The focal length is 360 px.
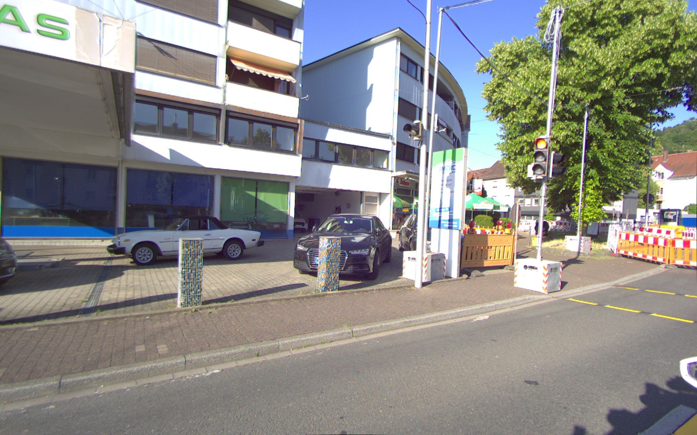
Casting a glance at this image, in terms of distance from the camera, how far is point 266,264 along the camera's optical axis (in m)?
9.38

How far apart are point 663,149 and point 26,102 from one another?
101534 millimetres

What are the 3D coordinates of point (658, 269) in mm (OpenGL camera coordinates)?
(9775, -1517, -11372)

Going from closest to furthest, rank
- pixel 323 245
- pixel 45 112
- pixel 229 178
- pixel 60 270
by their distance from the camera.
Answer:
pixel 323 245 → pixel 60 270 → pixel 45 112 → pixel 229 178

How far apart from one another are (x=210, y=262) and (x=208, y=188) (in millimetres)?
7688

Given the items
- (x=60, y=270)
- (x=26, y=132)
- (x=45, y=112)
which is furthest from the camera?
(x=26, y=132)

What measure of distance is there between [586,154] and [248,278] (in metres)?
16.1

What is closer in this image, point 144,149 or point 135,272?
point 135,272

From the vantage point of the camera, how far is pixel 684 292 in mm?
7695

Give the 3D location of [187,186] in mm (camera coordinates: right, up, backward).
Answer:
(-7194, 1449, -15759)

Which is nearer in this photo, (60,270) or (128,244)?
(60,270)

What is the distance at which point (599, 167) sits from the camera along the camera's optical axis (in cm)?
1634

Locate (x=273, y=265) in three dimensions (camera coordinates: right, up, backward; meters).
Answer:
(-1.98, -1.11, -9.13)

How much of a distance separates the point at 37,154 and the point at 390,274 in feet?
44.7

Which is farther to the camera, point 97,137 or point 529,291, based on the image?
point 97,137

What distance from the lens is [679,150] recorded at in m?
74.5

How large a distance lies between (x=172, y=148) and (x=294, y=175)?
5798mm

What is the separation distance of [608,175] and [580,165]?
1415 mm

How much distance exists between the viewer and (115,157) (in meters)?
13.7

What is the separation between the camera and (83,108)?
9873 millimetres

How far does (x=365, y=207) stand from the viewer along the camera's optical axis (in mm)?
21734

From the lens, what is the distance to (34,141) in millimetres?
12450

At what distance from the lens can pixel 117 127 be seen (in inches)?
485
